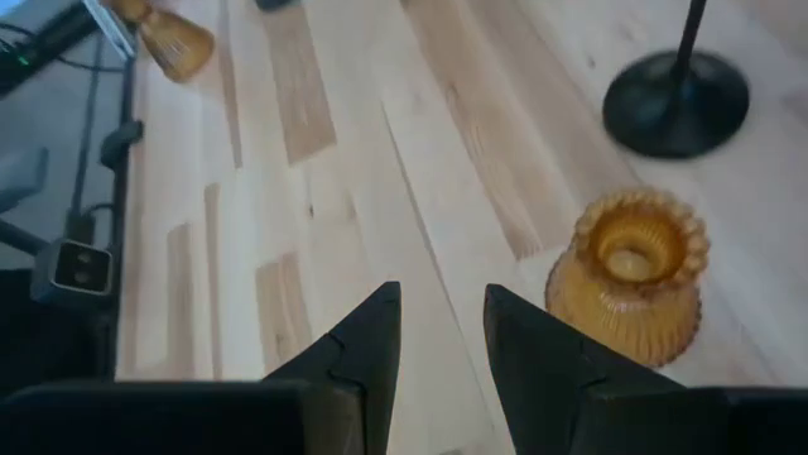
Operator: In the camera's view, shifting the gripper which way, left or right, would widen the sideways gap to the dark thin rod at x=679, y=70?
Robot: left
Operator: Measuring x from the photo's centre, increasing to the left, is the tall black holder at x=677, y=96's horizontal error positive or negative?
Robot: negative
